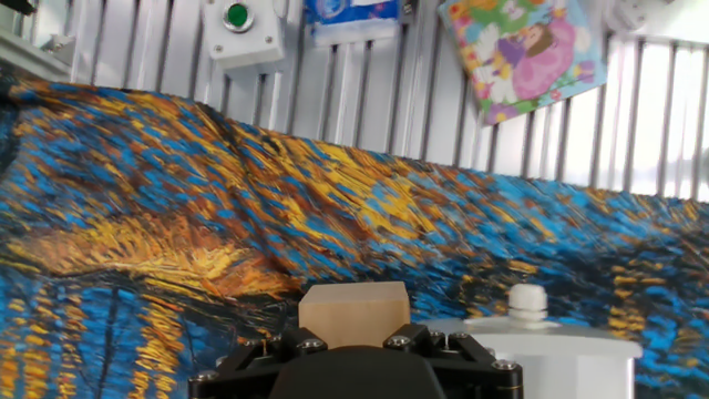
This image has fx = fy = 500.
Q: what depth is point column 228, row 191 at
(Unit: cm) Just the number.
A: 58.2
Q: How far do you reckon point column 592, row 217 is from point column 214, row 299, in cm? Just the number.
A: 45.1
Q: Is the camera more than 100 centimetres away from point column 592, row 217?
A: no
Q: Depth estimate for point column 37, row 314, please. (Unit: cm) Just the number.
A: 58.0
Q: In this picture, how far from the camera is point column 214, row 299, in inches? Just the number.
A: 22.9
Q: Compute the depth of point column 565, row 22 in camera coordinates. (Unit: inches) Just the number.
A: 23.3
